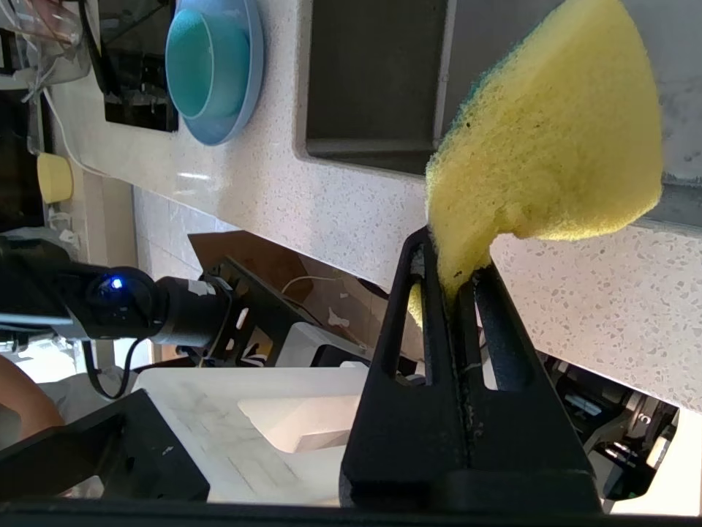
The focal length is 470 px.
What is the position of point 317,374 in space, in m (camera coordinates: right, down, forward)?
(-0.030, 0.099, 0.427)

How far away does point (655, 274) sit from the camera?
0.251m

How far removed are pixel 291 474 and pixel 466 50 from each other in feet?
1.764

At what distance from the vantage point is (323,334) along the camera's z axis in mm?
544

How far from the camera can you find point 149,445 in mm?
259

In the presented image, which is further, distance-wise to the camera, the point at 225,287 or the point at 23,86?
the point at 23,86

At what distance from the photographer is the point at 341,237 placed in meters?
0.455

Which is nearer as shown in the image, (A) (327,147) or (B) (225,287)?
(A) (327,147)

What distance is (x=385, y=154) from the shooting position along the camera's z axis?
0.551 m

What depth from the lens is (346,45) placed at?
20.73 inches

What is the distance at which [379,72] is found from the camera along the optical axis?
56.3 centimetres

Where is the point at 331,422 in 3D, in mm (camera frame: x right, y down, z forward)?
(-17, 138, 412)

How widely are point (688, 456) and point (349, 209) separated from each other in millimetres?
832

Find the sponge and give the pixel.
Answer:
[550, 139]

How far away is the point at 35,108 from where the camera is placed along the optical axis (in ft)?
3.544

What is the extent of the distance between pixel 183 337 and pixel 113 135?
474 millimetres

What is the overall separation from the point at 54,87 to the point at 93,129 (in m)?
0.204

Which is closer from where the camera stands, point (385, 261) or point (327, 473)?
point (327, 473)
